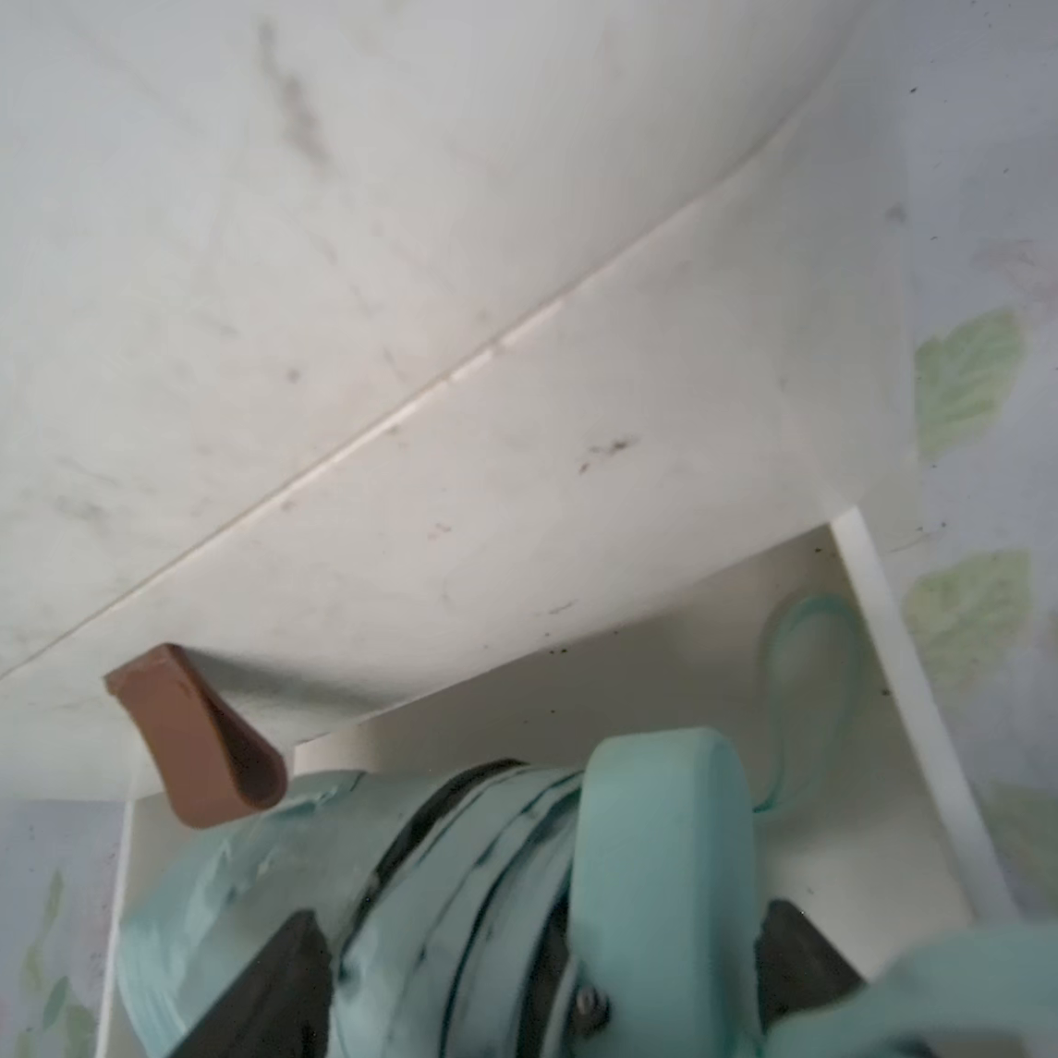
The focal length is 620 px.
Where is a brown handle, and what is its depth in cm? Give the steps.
Position in the image: (223, 772)
Edge pixels: (154, 648), (244, 815)
Size in the image = sqrt((244 - 154)^2 + (815 - 648)^2) = 190 px
True size ≈ 3.2 cm
Distance from the camera = focal length * true size / size in the image = 620 * 3.2 / 190 = 10.4 cm
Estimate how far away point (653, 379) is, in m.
0.07
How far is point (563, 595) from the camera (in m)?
0.12
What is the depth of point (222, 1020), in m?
0.07
